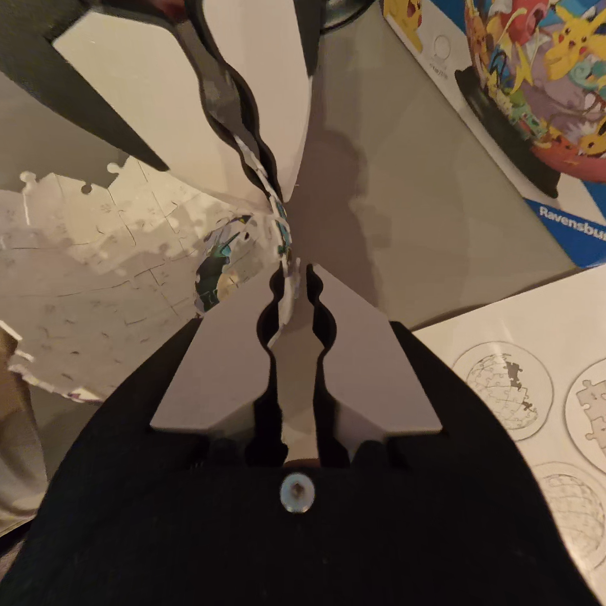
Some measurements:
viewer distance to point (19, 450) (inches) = 10.1
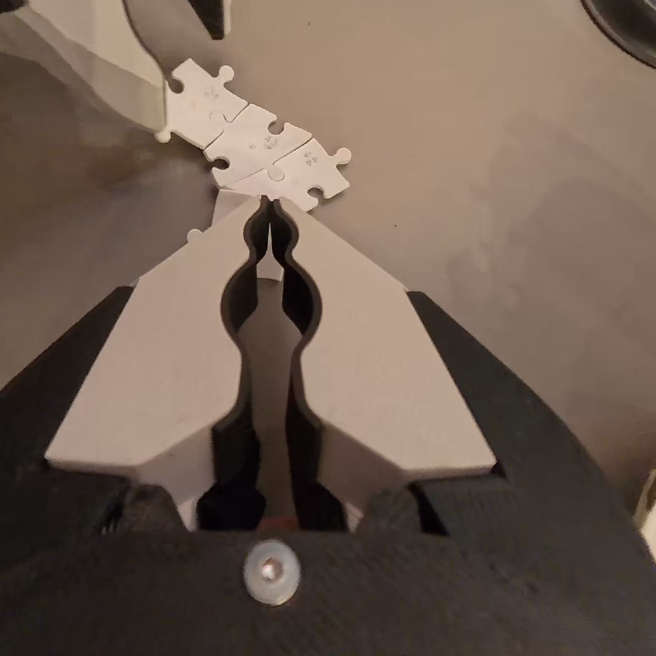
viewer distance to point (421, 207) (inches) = 6.6
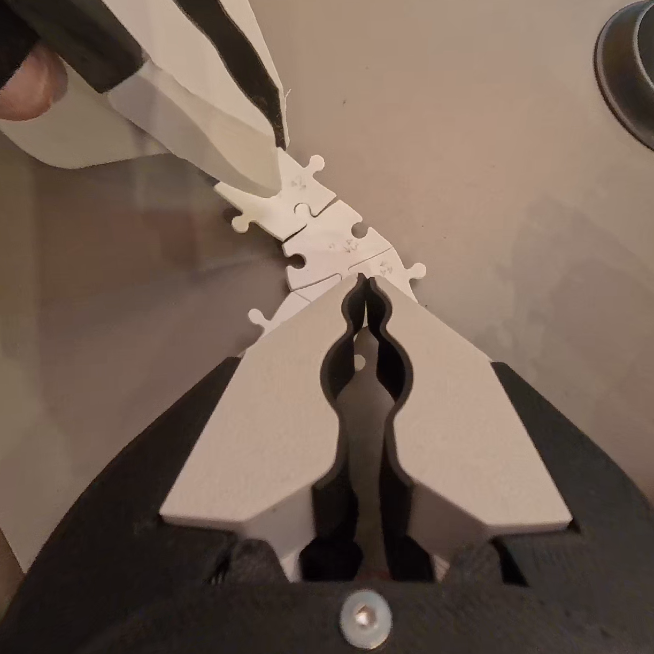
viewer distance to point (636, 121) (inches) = 6.9
